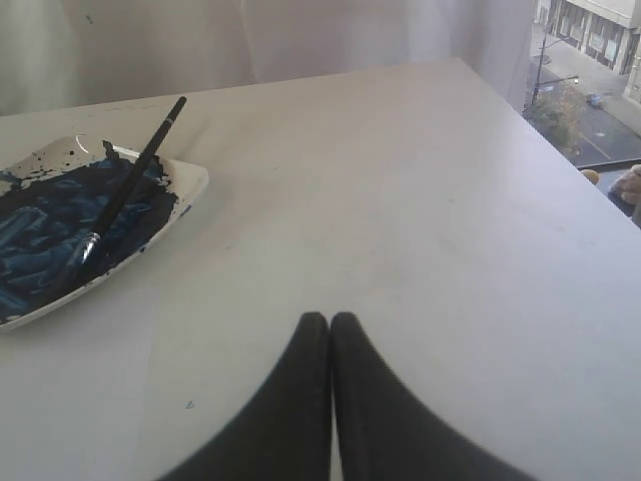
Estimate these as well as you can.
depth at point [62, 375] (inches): 12.3
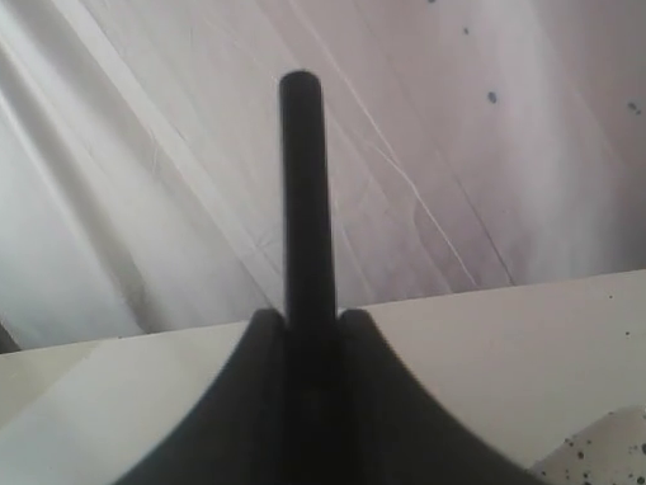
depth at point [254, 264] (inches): 36.2
